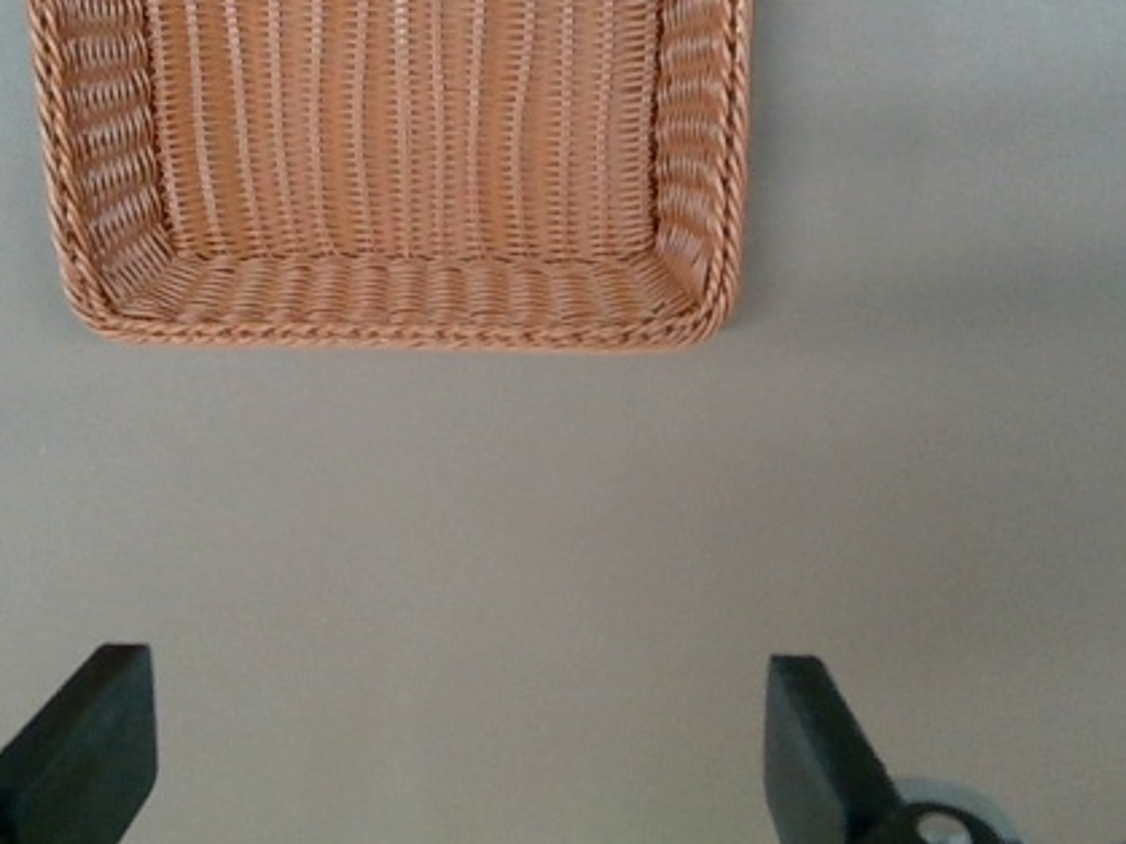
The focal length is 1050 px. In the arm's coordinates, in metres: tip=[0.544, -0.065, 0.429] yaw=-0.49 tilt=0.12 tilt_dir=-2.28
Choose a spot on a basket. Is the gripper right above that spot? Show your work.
Basket: pixel (385, 90)
Where the gripper would land: (528, 276)
Gap right in the image ≈ -0.075 m
Gap up in the image ≈ 0.100 m
Image right, in the arm's axes = (cos(yaw), sin(yaw)) = (cos(-0.49), sin(-0.49)) = (0.882, -0.471)
Image up, in the arm's axes = (-sin(yaw), cos(yaw)) = (0.471, 0.882)
Move = gap right · image right + gap up · image up = -0.075 · (0.882, -0.471) + 0.100 · (0.471, 0.882) = (-0.019, 0.124) m
Goal = tip + move = (0.544, -0.065) + (-0.019, 0.124) = (0.525, 0.059) m
Distance to move = √((-0.019)² + 0.124²) = 0.125 m
Lined up (within 0.02 m)? 0.125 ≥ 0.02, so no
